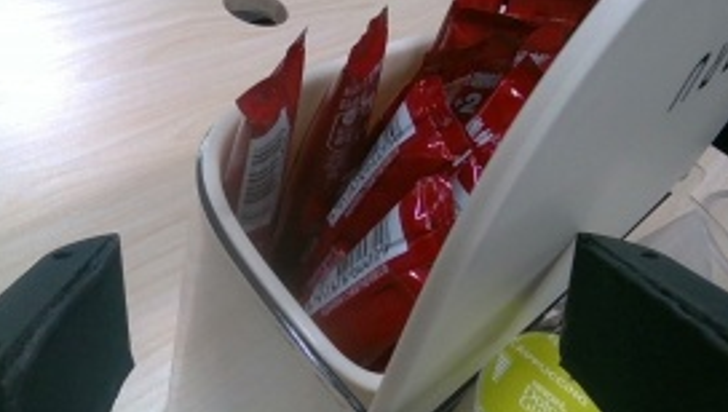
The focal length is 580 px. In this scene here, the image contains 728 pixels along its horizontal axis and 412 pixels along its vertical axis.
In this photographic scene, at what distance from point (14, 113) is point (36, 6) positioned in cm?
10.5

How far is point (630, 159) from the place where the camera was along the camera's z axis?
0.290 ft

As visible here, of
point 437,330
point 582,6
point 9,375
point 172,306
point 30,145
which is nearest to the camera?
point 9,375

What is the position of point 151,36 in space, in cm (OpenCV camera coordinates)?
(-13.9, -11.1, 36.8)

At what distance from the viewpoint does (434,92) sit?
13.1 centimetres

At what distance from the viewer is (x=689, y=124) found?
0.353ft

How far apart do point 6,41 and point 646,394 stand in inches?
14.37

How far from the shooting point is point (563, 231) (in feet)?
0.28

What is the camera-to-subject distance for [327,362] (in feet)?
0.32

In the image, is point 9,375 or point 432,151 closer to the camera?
point 9,375

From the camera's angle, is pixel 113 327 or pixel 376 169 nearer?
pixel 113 327

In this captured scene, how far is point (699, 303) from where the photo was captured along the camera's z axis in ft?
0.23

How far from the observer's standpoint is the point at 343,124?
5.28 inches

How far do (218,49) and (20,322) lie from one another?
1.133ft

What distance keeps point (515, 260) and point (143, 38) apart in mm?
348

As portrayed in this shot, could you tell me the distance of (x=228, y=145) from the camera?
0.403ft

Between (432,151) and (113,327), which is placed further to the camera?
(432,151)

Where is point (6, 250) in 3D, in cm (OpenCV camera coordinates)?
(-15.4, 1.9, 23.2)

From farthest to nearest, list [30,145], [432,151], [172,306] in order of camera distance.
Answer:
1. [30,145]
2. [172,306]
3. [432,151]

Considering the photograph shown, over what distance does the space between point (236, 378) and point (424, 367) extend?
57mm

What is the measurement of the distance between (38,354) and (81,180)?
23.4 centimetres

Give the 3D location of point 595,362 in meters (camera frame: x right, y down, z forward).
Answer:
(0.031, 0.022, 0.084)

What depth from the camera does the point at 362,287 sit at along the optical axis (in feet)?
0.39
